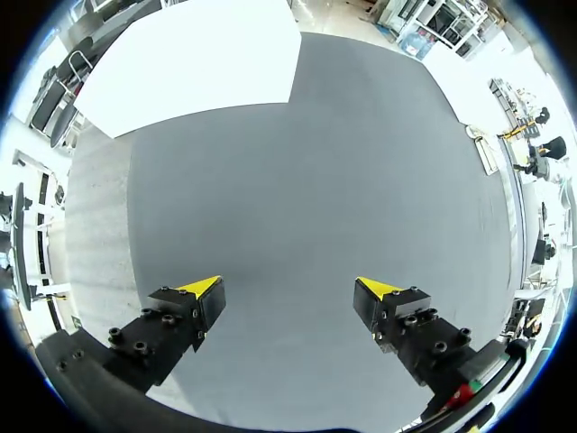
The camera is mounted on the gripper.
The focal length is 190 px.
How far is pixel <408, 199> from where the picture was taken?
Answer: 30.5 centimetres.
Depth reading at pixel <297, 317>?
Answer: 25.2 centimetres.
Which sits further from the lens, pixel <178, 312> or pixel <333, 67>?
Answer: Pixel <333, 67>.
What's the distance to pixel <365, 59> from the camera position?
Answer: 36.8 centimetres.
